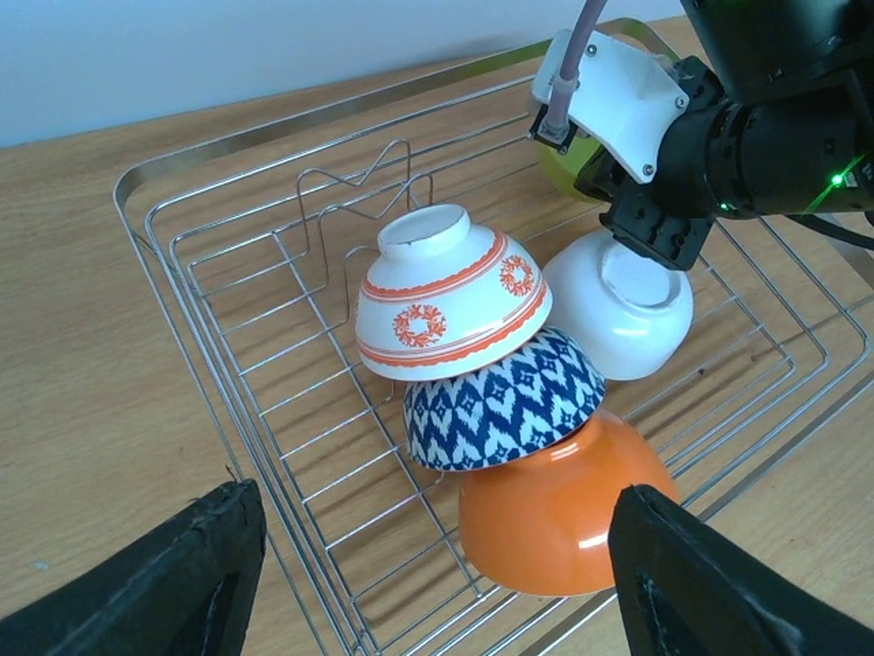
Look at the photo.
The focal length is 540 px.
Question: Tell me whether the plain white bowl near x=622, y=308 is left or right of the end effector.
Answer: Right

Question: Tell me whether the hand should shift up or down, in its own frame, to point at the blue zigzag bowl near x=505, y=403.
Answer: Down

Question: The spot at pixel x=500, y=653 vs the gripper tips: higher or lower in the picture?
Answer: Lower

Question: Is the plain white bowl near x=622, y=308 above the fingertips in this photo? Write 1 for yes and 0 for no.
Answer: 1

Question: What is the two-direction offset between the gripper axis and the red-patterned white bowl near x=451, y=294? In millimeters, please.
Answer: Right: 6 mm / down: 27 mm

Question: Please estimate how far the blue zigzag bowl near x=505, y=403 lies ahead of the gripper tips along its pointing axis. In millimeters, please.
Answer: 140 mm

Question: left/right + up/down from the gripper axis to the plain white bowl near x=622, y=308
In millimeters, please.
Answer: Right: 116 mm / down: 68 mm

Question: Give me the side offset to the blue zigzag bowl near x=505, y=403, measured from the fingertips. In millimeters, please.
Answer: Right: 32 mm

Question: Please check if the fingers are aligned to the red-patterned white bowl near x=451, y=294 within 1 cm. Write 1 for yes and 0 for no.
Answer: 0

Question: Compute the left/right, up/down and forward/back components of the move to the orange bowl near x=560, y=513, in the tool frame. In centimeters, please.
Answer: Right: 5.5 cm / down: 10.8 cm / forward: 10.8 cm

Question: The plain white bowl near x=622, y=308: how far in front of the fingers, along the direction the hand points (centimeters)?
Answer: 24.2 cm

